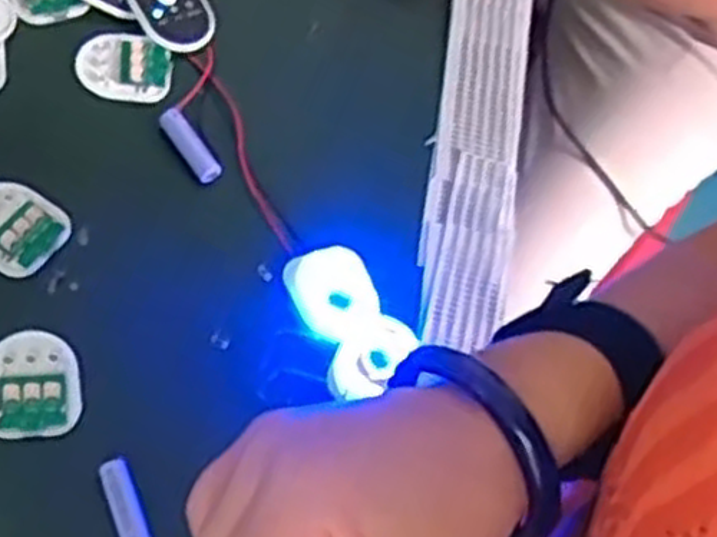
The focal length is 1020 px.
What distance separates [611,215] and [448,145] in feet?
0.900

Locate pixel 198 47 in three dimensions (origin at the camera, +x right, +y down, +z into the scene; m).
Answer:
(-0.103, -0.143, 0.652)

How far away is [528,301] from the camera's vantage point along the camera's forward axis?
3.004 feet

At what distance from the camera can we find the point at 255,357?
1.878ft

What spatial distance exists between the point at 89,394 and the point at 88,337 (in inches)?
1.34

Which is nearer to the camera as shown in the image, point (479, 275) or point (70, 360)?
point (70, 360)

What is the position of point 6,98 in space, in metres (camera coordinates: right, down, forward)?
(-0.214, -0.104, 0.604)

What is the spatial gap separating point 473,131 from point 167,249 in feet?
0.745

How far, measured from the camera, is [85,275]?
0.570 m

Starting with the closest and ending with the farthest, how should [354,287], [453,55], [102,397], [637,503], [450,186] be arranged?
[637,503], [102,397], [354,287], [450,186], [453,55]

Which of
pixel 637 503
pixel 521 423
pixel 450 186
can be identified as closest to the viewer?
pixel 637 503

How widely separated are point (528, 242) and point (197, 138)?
39.6cm

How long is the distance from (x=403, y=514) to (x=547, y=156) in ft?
2.101

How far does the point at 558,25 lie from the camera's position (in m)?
0.929

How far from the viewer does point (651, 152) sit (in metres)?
0.908

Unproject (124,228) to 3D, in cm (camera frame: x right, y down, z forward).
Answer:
(-13.7, -2.3, 58.9)

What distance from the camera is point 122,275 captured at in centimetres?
57.6

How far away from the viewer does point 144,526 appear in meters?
0.506

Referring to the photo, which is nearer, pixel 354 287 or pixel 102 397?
pixel 102 397

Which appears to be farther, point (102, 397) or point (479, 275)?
point (479, 275)

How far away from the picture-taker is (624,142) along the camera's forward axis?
2.941 ft

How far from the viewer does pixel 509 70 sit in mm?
717

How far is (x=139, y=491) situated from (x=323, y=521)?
264 mm
